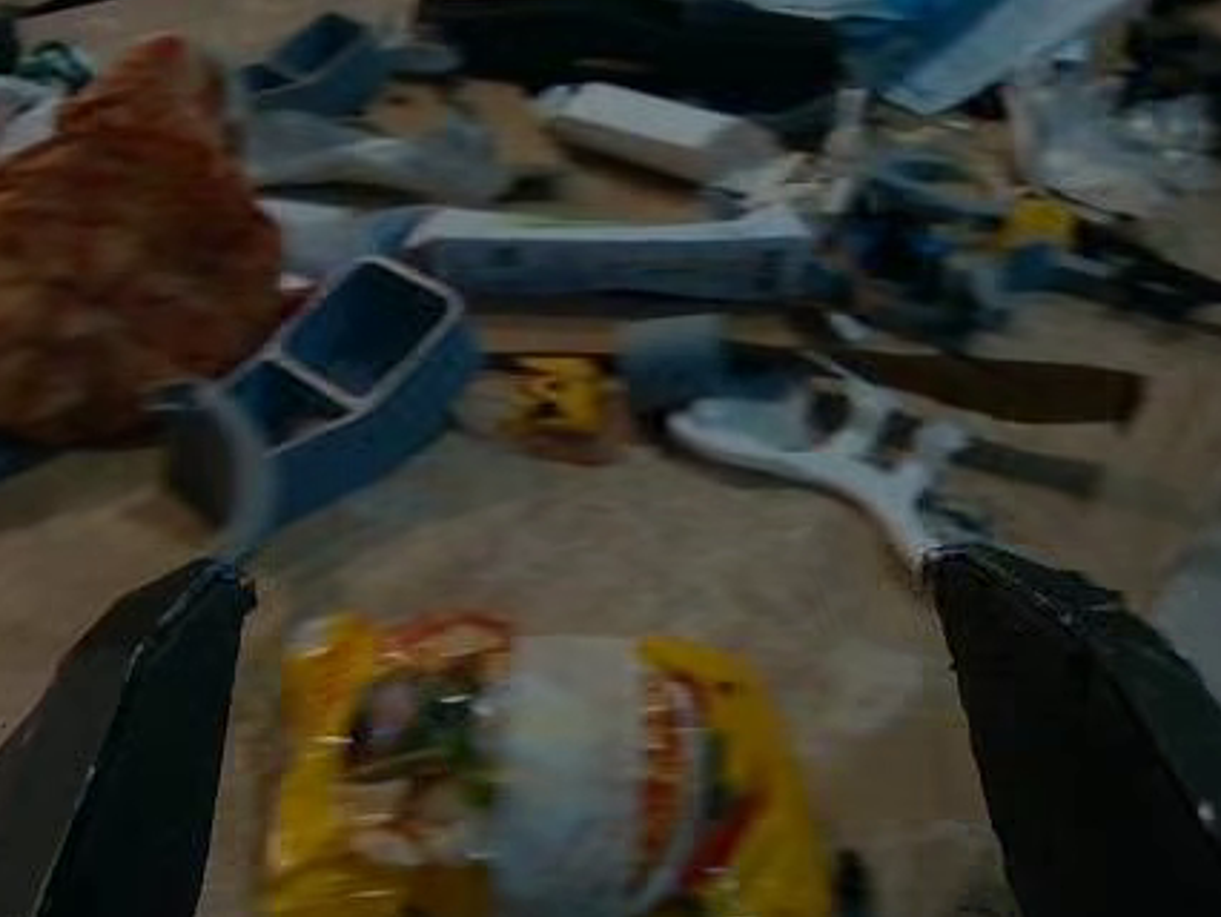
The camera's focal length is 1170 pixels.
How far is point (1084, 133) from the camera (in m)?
0.49
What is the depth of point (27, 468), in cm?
31.1
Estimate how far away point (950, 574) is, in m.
0.10
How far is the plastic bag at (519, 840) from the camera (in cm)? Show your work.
Physical span ≈ 9.2 cm
Endpoints: (277, 811), (829, 878)
Span in the image = √((829 - 277)² + (878 - 811)²) = 556 px
Depth = focal length × physical span / span in the image = 1170 × 9.2 / 556 = 19.4 cm
